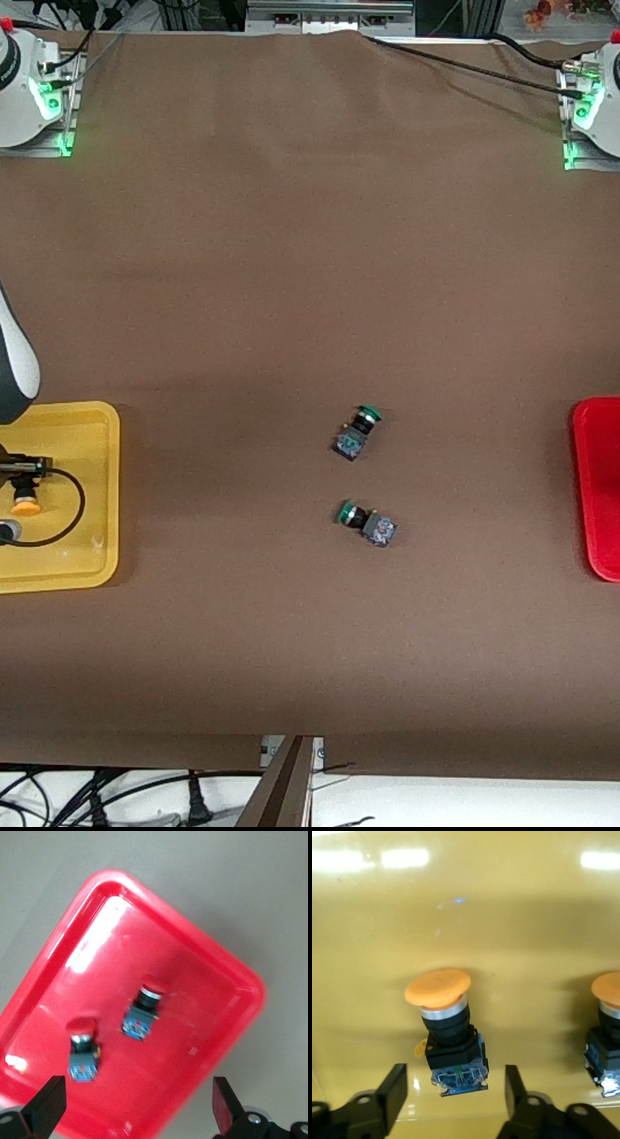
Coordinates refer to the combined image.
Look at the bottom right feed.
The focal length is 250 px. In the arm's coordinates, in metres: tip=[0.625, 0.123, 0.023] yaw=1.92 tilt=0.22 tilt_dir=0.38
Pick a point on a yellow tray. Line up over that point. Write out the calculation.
Yellow tray: at (492, 914)
Spot straight below the gripper: (457, 1076)
Gap right in the picture ≈ 0.024 m
Gap up in the picture ≈ 0.101 m
Picture right, in the arm's axes = (cos(yaw), sin(yaw)) = (cos(1.92), sin(1.92)) = (-0.342, 0.940)
Picture up, in the arm's axes = (-sin(yaw), cos(yaw)) = (-0.940, -0.342)
Move = gap right * picture right + gap up * picture up = 0.024 * (-0.342, 0.940) + 0.101 * (-0.940, -0.342) = (-0.103, -0.012) m
New position = tip + move = (0.625, 0.123) + (-0.103, -0.012) = (0.522, 0.111) m
Length of the move = sqrt((-0.103)^2 + (-0.012)^2) = 0.104 m
Lined up before the move (within 0.02 m)? 0.104 >= 0.02, so no
